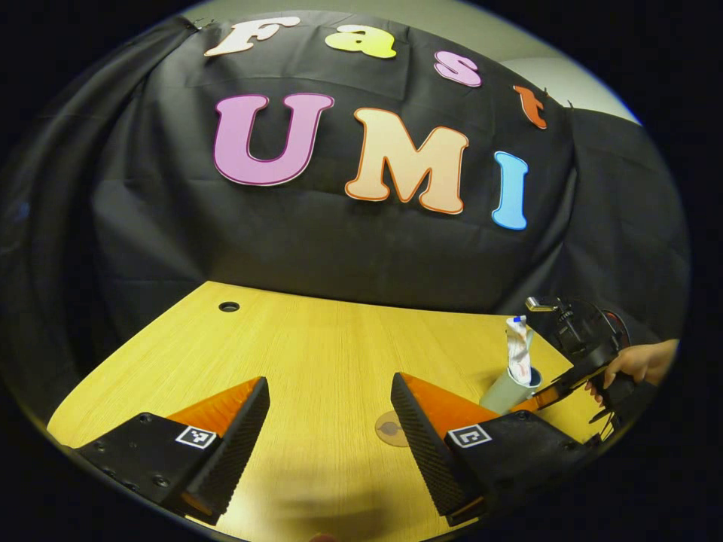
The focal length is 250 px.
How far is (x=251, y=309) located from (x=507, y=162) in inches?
37.31

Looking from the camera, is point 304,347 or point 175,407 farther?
point 304,347

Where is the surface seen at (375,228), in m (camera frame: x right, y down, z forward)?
(0.040, -0.132, 0.653)

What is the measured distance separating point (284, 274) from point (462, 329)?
580 mm

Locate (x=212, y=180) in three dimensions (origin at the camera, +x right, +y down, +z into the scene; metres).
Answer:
(-0.392, -0.282, 0.512)

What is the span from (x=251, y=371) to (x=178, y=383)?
13.5cm

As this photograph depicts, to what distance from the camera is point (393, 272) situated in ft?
2.386

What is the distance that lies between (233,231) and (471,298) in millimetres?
834

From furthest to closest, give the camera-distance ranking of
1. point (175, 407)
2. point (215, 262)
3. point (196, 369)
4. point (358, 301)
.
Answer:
1. point (358, 301)
2. point (215, 262)
3. point (196, 369)
4. point (175, 407)

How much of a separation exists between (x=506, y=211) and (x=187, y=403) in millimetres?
978

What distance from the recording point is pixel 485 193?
65.4 cm

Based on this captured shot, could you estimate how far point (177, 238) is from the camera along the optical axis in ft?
1.807

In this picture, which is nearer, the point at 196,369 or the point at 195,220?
the point at 196,369

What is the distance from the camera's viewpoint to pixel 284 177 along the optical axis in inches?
21.59

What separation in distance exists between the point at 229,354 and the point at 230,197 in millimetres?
450

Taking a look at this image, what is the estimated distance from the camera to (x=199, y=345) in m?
0.371

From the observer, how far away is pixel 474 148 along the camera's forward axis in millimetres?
599

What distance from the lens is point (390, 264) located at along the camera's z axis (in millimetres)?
712

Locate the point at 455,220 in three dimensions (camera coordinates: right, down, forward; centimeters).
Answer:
(28.5, -17.2, 67.3)

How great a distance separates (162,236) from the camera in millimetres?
521

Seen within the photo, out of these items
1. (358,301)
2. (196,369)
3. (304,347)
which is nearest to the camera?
(196,369)

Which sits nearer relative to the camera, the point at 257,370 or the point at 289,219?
the point at 257,370

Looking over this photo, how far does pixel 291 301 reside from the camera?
666 millimetres
